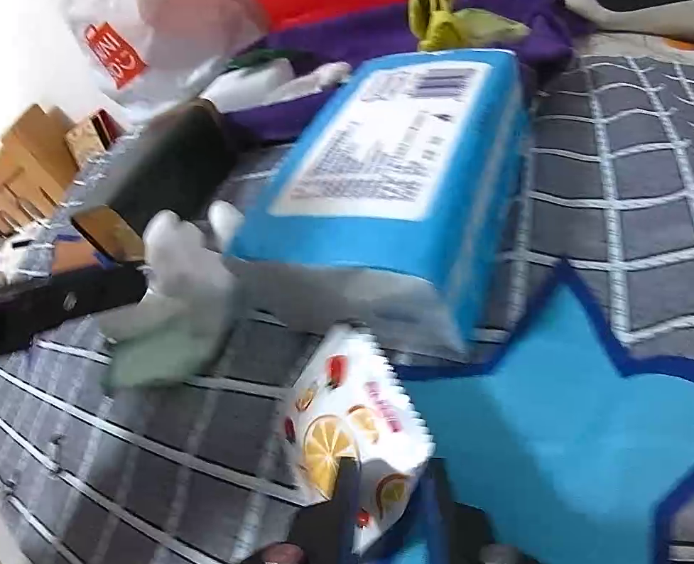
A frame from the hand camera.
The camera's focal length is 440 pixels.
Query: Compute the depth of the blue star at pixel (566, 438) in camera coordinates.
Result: About 12.2 centimeters.
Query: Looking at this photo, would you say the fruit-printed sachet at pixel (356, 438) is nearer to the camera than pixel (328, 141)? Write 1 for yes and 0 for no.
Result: 1
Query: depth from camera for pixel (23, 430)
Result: About 25.4 centimeters.
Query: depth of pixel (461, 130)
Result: About 15.8 centimeters.
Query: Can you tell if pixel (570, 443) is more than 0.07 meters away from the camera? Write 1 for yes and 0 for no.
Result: 1
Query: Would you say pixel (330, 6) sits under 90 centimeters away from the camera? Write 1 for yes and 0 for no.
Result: 1
